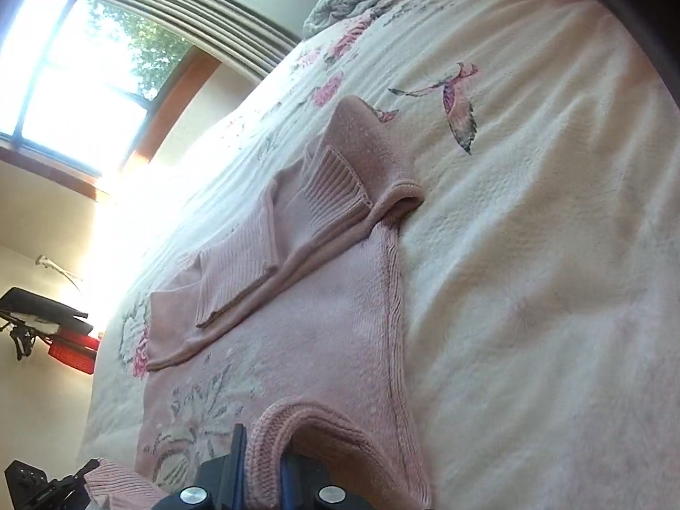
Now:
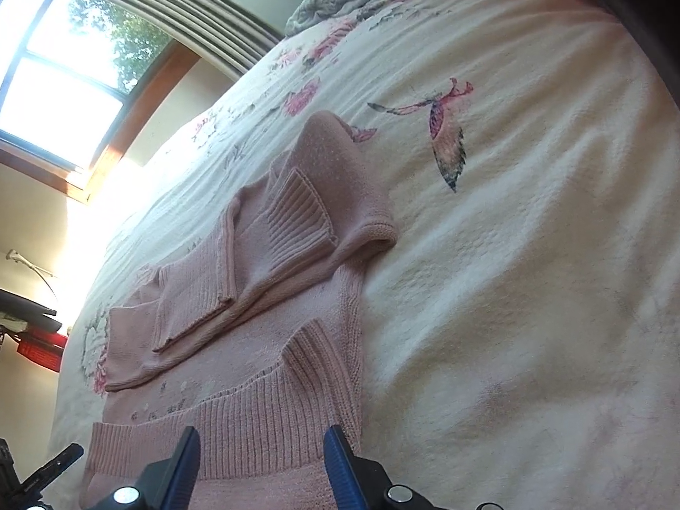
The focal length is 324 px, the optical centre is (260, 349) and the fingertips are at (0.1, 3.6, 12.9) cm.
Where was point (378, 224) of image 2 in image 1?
[407, 184]
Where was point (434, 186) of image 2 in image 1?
[452, 151]
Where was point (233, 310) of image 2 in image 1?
[277, 276]
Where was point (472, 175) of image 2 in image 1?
[483, 139]
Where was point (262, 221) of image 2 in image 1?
[301, 196]
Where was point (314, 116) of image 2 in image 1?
[343, 99]
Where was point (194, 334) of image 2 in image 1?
[239, 304]
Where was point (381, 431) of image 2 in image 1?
[424, 353]
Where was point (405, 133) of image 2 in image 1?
[423, 111]
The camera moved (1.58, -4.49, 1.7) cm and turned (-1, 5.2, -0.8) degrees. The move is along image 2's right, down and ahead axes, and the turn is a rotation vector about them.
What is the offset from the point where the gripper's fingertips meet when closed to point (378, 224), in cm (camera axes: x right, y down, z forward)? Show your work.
In image 1: (407, 184)
Lens distortion: too large to triangulate
Estimated depth ≈ 19.9 cm
Right of the camera ≈ 8.1 cm
Down from the camera ≈ -8.5 cm
Offset = (right, down, depth) - fingertips = (8.1, -8.5, 19.9) - (0.1, 3.6, 12.9) = (8.0, -12.1, 7.0) cm
If I closed now, would that point be between the fingertips? no
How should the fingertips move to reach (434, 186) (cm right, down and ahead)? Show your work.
In image 1: (452, 151)
Lens distortion: too large to triangulate
Estimated depth ≈ 18.0 cm
Right of the camera ≈ 12.1 cm
Down from the camera ≈ -11.3 cm
Offset = (right, down, depth) - fingertips = (12.1, -11.3, 18.0) - (0.1, 3.6, 12.9) = (12.0, -14.9, 5.1) cm
If I closed now, would that point be between the fingertips? no
